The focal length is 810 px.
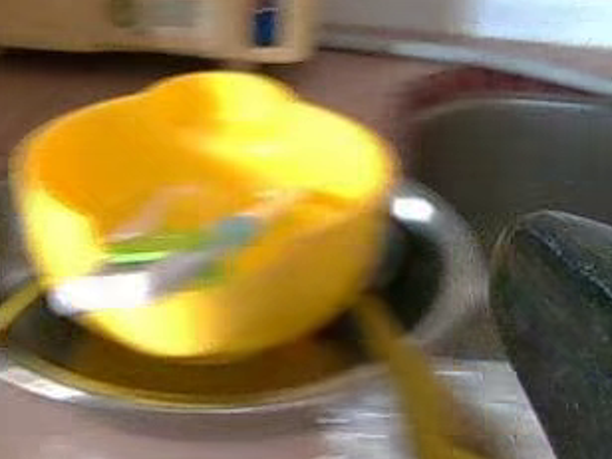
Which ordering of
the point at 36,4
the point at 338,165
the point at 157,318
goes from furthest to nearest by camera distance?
the point at 36,4, the point at 338,165, the point at 157,318

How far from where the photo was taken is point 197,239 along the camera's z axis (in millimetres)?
179

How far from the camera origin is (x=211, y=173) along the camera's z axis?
289 mm

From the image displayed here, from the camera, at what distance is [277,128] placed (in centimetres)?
28.7

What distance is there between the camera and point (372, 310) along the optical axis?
22.9 cm

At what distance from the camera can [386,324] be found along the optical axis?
0.718ft

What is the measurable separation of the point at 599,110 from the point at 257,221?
0.364m

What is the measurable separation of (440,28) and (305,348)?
0.405 metres

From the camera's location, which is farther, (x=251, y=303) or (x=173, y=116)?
(x=173, y=116)

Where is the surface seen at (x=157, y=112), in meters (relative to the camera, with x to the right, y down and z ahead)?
(-0.054, -0.043, 0.285)

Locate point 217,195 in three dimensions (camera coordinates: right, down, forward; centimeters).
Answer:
(-3.1, -1.2, 28.1)

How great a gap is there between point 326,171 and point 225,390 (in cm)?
9.4

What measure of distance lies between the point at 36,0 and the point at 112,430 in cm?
29.7

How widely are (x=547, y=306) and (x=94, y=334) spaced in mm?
155

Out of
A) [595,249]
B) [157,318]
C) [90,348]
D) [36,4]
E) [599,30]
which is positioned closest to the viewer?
[595,249]

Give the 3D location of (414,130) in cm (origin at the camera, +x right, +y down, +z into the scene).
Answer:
(6.0, -5.6, 46.1)

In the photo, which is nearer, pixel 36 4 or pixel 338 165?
pixel 338 165

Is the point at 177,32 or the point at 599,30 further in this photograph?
the point at 599,30

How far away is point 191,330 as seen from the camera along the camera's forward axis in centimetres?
18.4

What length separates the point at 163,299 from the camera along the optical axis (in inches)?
6.91

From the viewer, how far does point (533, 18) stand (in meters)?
0.571

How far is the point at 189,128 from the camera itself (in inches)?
11.53

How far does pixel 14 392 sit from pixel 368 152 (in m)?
0.128
